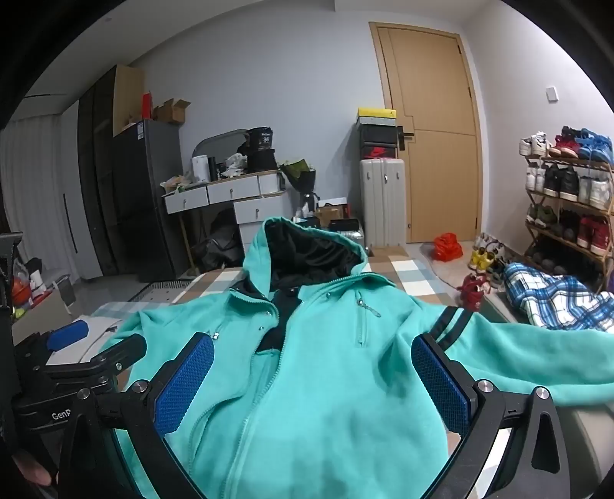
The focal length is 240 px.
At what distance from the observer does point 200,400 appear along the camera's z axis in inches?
9.46

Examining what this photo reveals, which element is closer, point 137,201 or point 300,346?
point 300,346

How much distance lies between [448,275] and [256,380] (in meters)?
1.381

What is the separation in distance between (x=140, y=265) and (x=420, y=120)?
2.656m

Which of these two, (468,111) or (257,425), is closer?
(257,425)

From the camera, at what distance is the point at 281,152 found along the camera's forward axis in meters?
1.689

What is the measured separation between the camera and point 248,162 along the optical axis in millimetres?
1410

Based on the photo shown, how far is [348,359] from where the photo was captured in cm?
27.9

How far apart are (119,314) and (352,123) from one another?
184.2cm

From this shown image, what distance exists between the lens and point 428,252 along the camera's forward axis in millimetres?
1666

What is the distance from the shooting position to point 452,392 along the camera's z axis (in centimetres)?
6.4

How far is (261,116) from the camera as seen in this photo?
1.575 m

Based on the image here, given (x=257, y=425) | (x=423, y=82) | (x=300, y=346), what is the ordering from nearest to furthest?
(x=257, y=425), (x=300, y=346), (x=423, y=82)

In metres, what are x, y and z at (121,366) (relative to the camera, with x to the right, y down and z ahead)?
(-0.120, 0.064, 0.102)

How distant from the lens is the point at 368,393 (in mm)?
232

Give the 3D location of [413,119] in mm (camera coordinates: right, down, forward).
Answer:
(795, -1134, 1478)

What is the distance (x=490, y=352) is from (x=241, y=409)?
1.068ft
